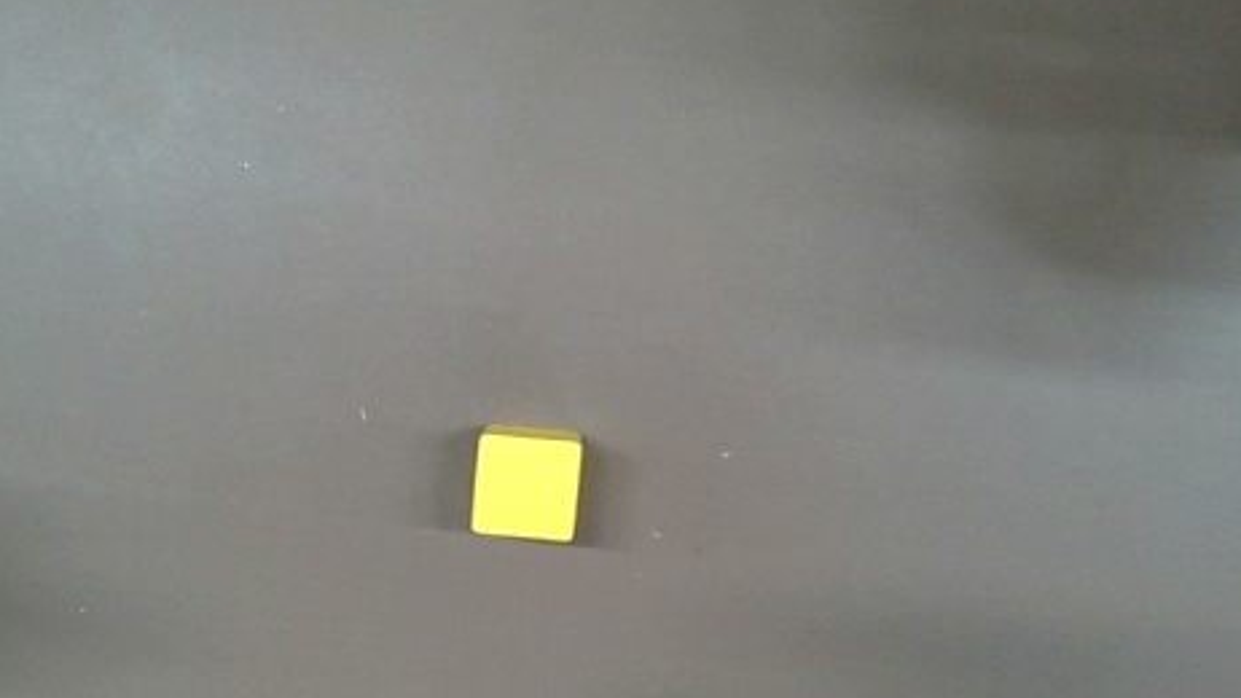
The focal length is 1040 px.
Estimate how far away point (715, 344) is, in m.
0.536
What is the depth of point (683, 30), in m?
0.516
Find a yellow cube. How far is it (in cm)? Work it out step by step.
Location: (530, 465)
Edge pixels: (522, 538), (531, 429)
Size in the image = sqrt((531 - 522)**2 + (538 - 429)**2) = 109 px
Actual size ~ 5.4 cm
Depth = focal length * actual size / size in the image = 1040 * 5.4 / 109 = 51.5 cm
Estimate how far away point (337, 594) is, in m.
0.567
